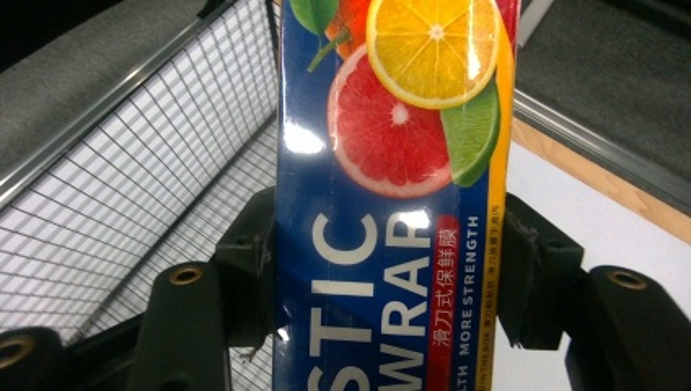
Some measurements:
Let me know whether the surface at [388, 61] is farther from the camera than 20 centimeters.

no

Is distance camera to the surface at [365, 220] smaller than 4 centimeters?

no

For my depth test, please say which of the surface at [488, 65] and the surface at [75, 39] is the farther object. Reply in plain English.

The surface at [75, 39] is more distant.

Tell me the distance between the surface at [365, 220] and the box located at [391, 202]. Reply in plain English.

I'd say 0.6 centimeters.

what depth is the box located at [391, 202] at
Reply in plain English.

7.0 centimeters from the camera.

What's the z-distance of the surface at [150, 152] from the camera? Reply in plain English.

It's 27.2 centimeters away.

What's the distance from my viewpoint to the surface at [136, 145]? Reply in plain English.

Somewhere near 25.7 centimeters.

